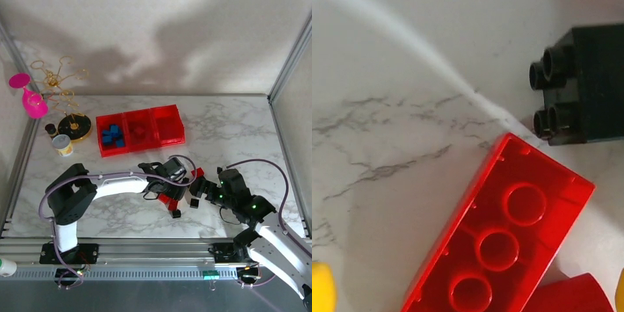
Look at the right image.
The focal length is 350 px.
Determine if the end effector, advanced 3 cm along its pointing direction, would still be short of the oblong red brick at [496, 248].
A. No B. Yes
A

